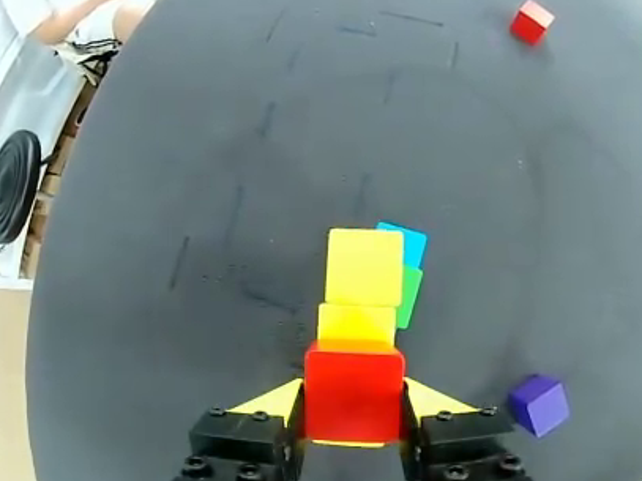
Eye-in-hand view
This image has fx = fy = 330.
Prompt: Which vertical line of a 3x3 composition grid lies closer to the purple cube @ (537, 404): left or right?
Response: Right.

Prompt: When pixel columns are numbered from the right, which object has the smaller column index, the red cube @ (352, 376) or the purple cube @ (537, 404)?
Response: The purple cube.

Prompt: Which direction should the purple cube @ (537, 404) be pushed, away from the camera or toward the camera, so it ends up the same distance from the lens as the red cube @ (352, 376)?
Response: Toward the camera.

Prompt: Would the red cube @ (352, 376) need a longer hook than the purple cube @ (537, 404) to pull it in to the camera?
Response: No.

